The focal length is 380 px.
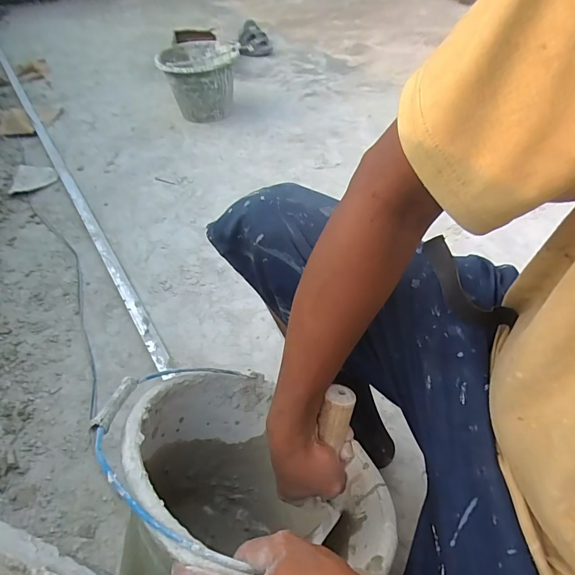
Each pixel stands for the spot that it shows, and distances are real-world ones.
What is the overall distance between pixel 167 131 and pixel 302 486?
136.3cm

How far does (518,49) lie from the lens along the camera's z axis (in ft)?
0.588

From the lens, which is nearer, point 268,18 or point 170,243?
point 170,243

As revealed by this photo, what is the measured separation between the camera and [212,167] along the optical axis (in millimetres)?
1216

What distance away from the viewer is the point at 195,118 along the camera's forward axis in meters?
1.423

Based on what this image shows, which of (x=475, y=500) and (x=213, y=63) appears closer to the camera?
(x=475, y=500)

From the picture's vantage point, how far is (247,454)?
1.812 ft

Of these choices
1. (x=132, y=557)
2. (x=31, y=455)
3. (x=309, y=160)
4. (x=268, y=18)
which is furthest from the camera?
(x=268, y=18)

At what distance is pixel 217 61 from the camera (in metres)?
1.310

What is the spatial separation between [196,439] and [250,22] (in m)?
2.023

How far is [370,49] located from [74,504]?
2.014 m

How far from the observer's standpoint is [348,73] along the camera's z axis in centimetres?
163.7

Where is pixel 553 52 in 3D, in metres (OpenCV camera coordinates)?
(0.119, -0.105, 0.170)

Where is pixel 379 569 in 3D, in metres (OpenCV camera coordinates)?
(0.083, 0.253, 0.341)

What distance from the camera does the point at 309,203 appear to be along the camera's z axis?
395 mm

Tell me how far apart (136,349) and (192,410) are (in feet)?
1.126

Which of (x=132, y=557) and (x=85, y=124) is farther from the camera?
(x=85, y=124)

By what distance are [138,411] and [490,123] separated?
0.385 metres

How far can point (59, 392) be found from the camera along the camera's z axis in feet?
2.377

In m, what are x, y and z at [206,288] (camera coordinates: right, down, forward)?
(-0.189, 0.003, 0.886)

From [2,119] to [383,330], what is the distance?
1.733 metres

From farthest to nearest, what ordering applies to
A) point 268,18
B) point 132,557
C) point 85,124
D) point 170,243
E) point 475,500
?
point 268,18
point 85,124
point 170,243
point 132,557
point 475,500

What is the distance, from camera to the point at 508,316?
37.3cm
